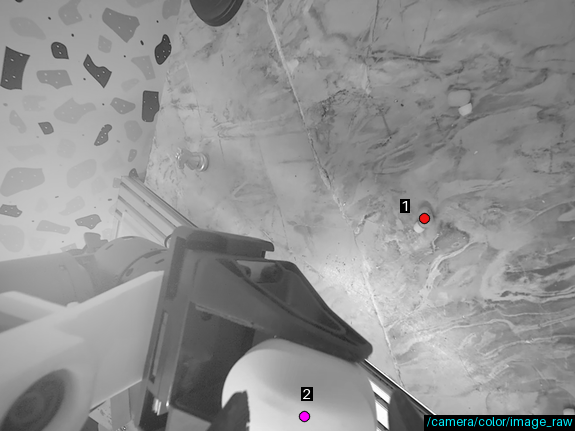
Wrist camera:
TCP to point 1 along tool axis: 23 centimeters
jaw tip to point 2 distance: 2 centimeters
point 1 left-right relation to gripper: Right
